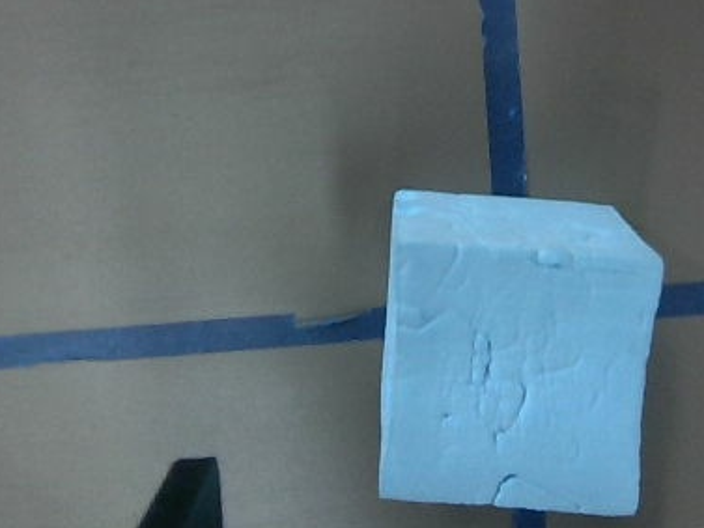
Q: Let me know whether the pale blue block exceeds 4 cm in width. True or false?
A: True
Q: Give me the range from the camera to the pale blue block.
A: 18.7 cm
